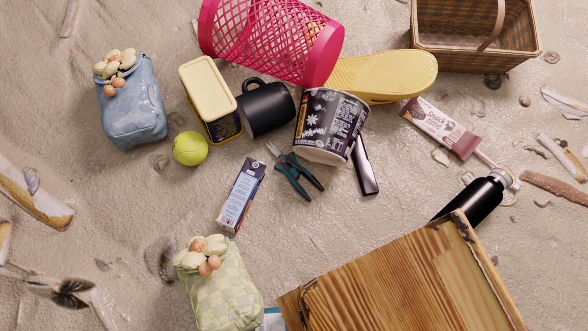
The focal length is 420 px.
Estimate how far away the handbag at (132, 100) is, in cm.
79.0
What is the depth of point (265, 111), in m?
0.770
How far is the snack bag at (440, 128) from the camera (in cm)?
83.0
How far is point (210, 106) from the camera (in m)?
0.759
